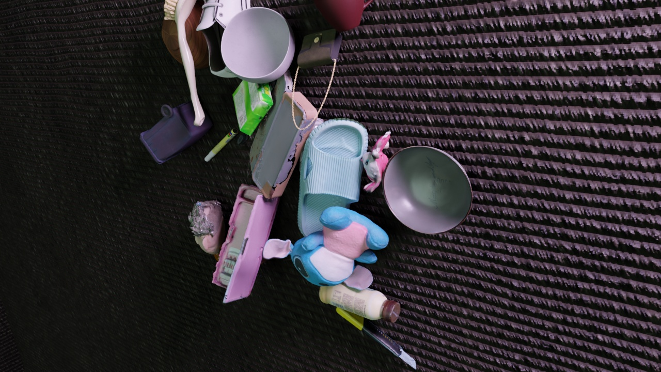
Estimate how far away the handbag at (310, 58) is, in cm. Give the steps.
Edge pixels: (324, 30), (303, 130)
Real size across the view ~ 17.2 cm
Size in pixels = sqrt((324 - 303)**2 + (130 - 30)**2) = 102 px
Focal length ~ 470 px
Depth = focal length * real size / size in pixels = 470 * 17.2 / 102 = 79.3 cm
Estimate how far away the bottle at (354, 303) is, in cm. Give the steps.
Edge pixels: (319, 289), (400, 312)
Real size across the view ~ 16.5 cm
Size in pixels = sqrt((400 - 319)**2 + (312 - 289)**2) = 84 px
Depth = focal length * real size / size in pixels = 470 * 16.5 / 84 = 92.3 cm
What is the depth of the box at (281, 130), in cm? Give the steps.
Edge pixels: (302, 94), (262, 193)
Real size across the view ~ 20.5 cm
Size in pixels = sqrt((302 - 262)**2 + (193 - 94)**2) = 107 px
Depth = focal length * real size / size in pixels = 470 * 20.5 / 107 = 90.0 cm
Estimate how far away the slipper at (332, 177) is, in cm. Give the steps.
Edge pixels: (339, 119), (319, 231)
Real size across the view ~ 20.8 cm
Size in pixels = sqrt((339 - 319)**2 + (231 - 119)**2) = 114 px
Depth = focal length * real size / size in pixels = 470 * 20.8 / 114 = 85.8 cm
